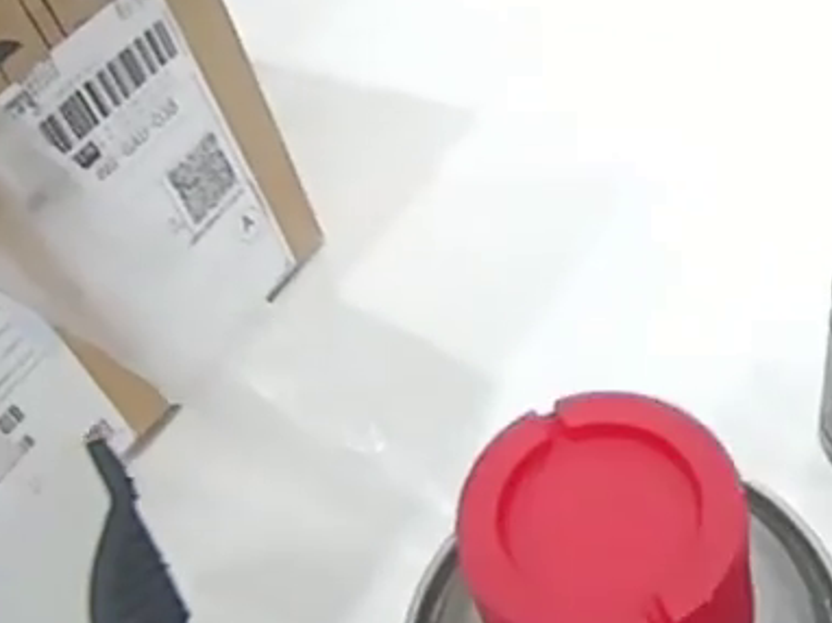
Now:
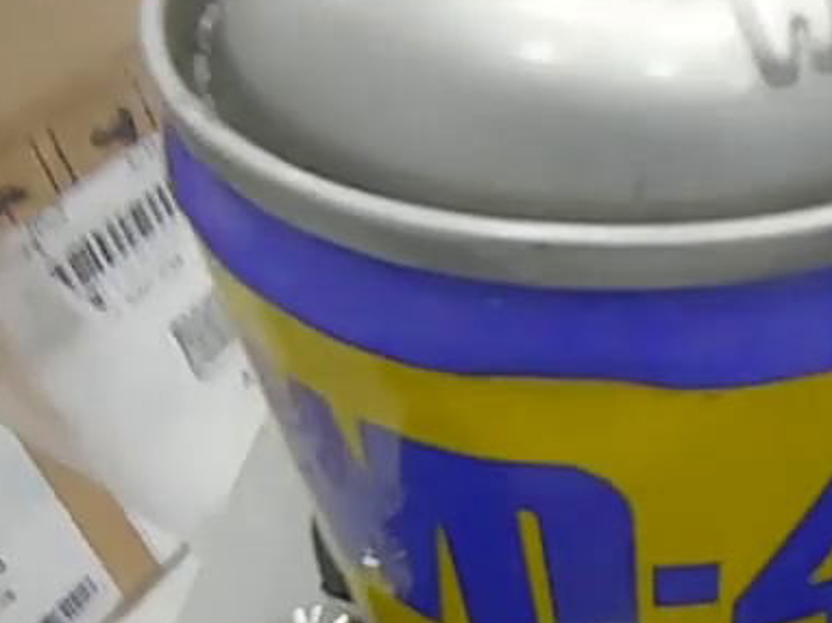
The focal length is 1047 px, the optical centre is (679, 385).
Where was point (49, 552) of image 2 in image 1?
[62, 399]
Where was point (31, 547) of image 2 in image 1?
[46, 395]
